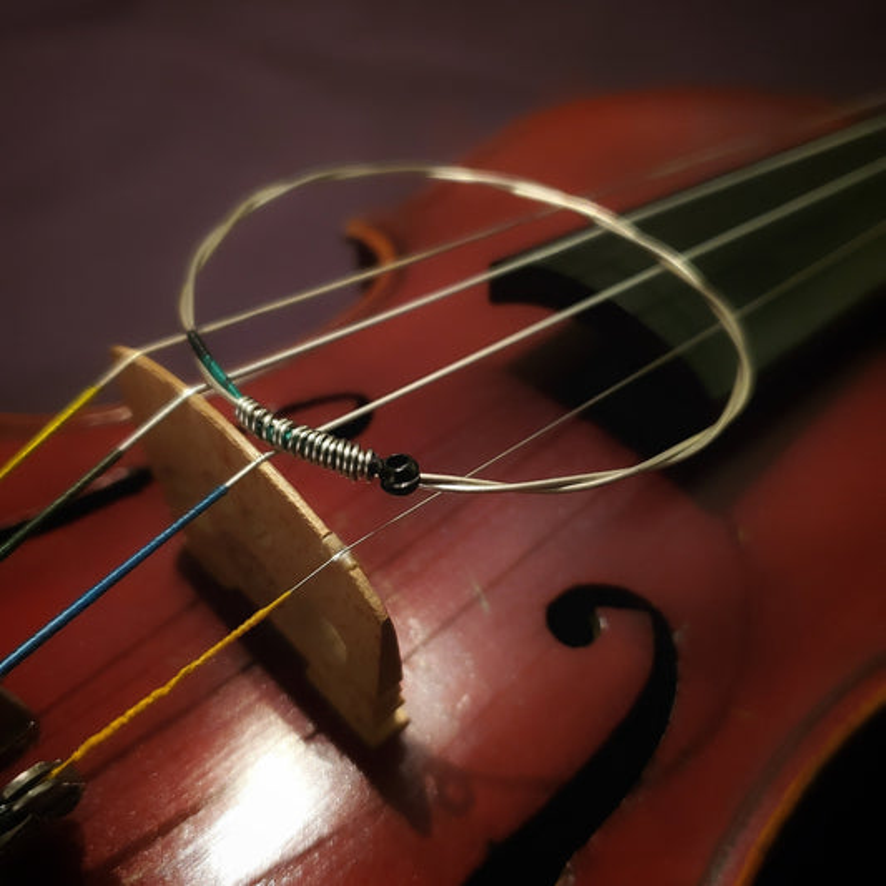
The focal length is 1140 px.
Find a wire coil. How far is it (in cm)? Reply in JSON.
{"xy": [308, 443], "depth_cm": 10.3}
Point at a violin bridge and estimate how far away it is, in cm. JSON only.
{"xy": [271, 551], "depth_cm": 10.8}
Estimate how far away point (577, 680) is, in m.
0.122
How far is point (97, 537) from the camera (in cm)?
12.7
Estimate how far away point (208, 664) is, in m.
0.115
